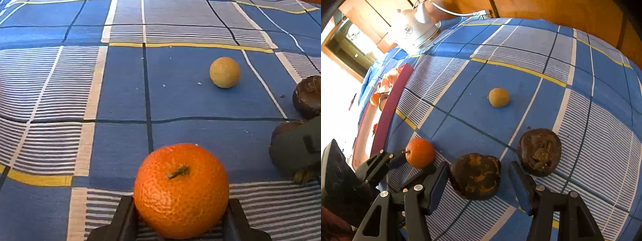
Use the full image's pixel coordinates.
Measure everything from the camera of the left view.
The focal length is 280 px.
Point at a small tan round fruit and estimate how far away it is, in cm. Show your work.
Position in the image: (225, 72)
Edge pixels: (209, 70), (240, 75)
Span in the image = √((240 − 209)² + (75 − 70)²) = 31 px
Real span ≈ 2.4 cm
Distance = focal length × real span / span in the image = 280 × 2.4 / 31 = 21.7 cm
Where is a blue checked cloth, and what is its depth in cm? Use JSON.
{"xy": [108, 98], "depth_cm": 18.7}
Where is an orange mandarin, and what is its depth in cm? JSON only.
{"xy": [181, 189], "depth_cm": 9.9}
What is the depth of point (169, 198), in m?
0.098
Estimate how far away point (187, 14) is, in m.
0.324
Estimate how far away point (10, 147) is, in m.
0.137
